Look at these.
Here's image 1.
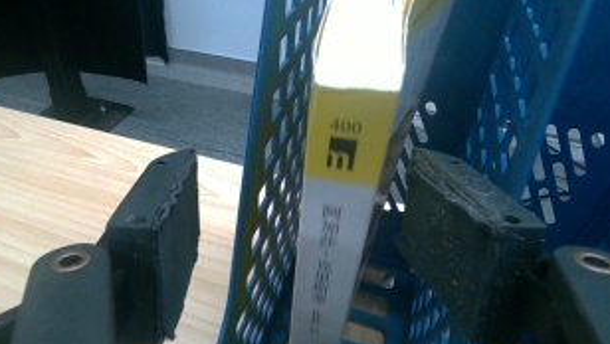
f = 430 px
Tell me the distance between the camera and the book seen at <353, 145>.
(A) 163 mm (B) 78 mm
B
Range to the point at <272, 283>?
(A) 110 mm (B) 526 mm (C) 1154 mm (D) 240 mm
D
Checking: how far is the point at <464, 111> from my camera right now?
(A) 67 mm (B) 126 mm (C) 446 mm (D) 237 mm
D
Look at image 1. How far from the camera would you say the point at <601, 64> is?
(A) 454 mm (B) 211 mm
B
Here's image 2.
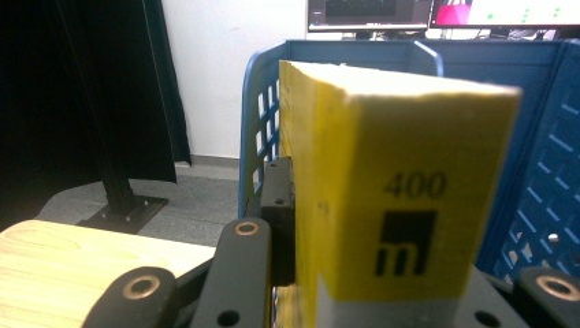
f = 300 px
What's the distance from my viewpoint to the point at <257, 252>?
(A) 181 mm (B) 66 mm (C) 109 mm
B
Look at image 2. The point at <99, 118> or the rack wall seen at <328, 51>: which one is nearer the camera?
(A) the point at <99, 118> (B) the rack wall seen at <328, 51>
B
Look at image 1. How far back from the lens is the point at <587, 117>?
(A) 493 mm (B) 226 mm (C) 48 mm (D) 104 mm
B
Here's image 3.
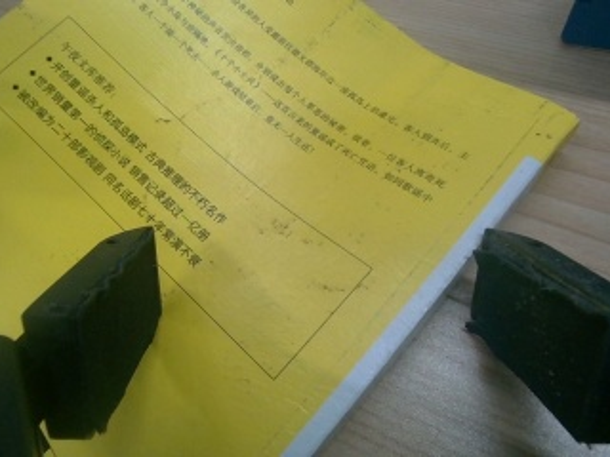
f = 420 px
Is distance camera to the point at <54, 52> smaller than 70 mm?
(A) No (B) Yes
A
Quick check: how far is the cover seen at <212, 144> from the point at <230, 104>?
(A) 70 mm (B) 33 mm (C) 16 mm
C
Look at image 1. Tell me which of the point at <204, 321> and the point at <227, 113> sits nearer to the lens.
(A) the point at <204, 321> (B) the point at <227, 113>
A
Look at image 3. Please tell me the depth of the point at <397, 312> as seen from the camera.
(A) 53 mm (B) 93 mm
B
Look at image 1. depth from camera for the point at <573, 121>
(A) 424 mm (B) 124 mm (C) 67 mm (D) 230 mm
D
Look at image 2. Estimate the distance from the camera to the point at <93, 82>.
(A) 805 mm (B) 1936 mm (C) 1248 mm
C
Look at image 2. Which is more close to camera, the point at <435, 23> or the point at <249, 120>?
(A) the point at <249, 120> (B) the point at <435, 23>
A
